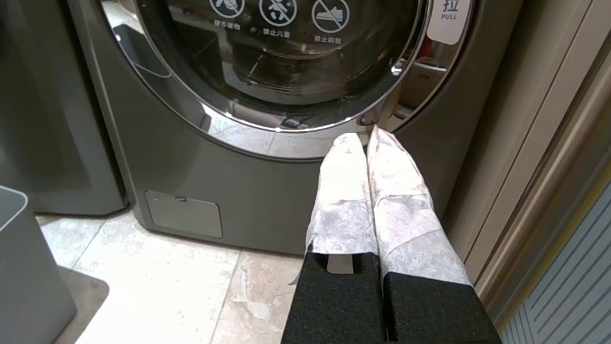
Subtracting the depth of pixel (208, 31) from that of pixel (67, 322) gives 0.160 metres.
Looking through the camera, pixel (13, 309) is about 0.646 metres away.
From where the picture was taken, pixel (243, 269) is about 0.904 metres away.
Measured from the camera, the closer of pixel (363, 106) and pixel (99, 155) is pixel (363, 106).
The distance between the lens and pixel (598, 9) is 0.499 metres.
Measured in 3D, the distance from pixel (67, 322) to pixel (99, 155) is 0.327 metres.
